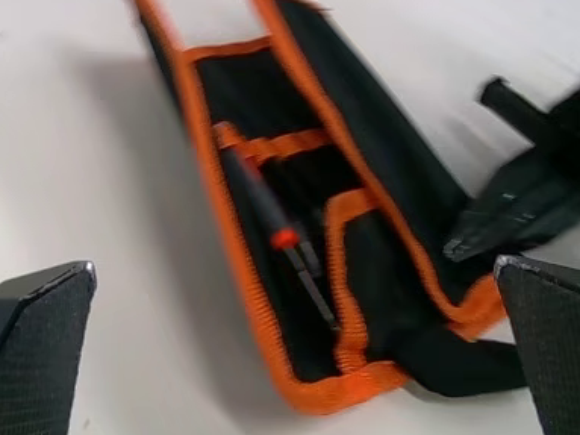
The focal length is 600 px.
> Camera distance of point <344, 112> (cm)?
roughly 24.7 centimeters
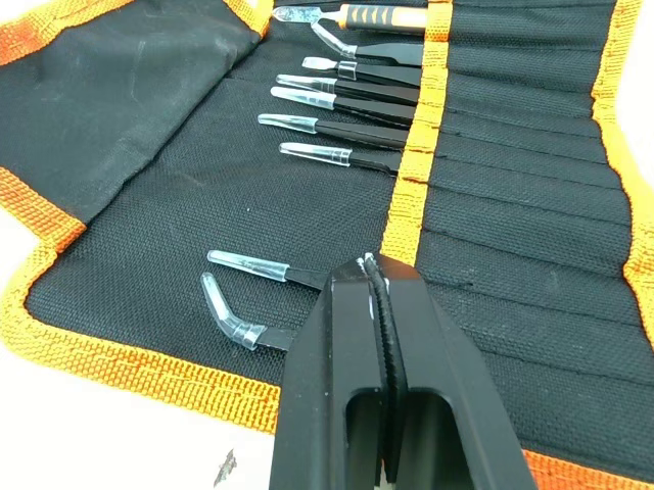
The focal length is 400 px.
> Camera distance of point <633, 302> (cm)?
roughly 10.3 centimeters
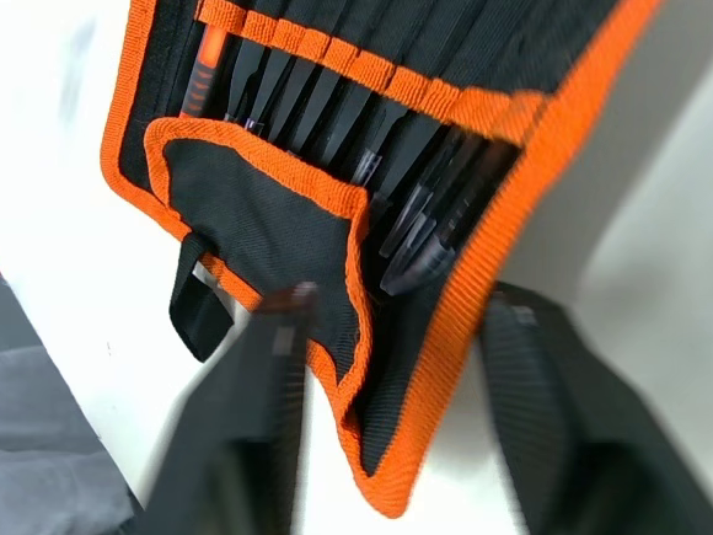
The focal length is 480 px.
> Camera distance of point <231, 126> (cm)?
roughly 16.5 centimeters
